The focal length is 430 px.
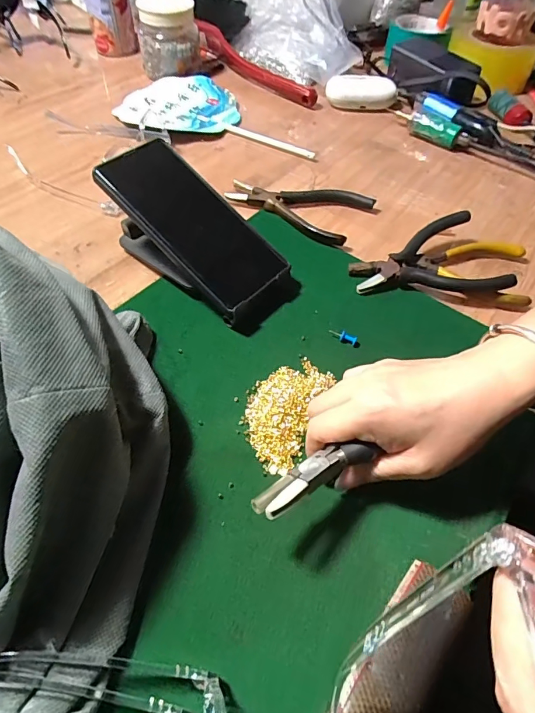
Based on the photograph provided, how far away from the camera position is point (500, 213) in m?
0.446

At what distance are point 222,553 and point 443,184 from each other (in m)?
0.443

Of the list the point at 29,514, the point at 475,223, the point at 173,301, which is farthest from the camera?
the point at 475,223

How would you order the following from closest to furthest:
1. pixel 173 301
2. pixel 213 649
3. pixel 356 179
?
pixel 213 649, pixel 173 301, pixel 356 179

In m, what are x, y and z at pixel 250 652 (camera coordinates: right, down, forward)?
(-0.009, 0.152, 0.221)

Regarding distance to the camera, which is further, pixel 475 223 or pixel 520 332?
pixel 475 223

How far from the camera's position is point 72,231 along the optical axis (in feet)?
1.346

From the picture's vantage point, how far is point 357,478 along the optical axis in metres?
0.257

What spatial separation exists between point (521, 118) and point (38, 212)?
579 mm

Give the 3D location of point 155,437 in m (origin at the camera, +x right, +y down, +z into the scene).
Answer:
(-0.067, 0.049, 0.256)

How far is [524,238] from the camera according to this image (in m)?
0.427

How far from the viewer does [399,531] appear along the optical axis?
0.256m

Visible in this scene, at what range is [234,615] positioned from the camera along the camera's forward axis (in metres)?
0.230

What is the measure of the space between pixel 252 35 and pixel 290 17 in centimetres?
6.4

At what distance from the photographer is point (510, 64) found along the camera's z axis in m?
0.624

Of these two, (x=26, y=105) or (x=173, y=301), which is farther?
(x=26, y=105)

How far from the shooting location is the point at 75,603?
207mm

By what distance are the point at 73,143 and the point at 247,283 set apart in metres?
0.328

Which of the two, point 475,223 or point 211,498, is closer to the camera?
point 211,498

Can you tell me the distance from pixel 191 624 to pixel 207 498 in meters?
0.066

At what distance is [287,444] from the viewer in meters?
0.283

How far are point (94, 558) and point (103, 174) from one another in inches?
10.97

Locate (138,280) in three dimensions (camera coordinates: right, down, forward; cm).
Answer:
(-11.3, -6.6, 37.4)
